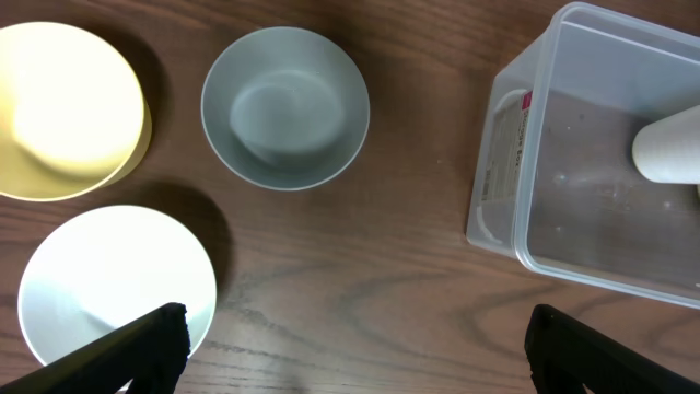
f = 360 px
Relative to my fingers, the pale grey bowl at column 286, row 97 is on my left.
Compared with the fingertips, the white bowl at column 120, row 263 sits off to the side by 178 mm left.
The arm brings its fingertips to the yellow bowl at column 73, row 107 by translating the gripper 217 mm left, 14 mm up and 205 mm forward.
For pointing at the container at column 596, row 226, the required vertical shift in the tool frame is down.
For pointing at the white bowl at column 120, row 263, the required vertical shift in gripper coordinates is down.
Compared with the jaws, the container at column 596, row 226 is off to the right.
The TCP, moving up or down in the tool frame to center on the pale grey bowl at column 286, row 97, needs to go 16 mm up.
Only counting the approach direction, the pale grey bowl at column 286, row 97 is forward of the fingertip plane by 235 mm.
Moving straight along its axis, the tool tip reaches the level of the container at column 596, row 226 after 222 mm.
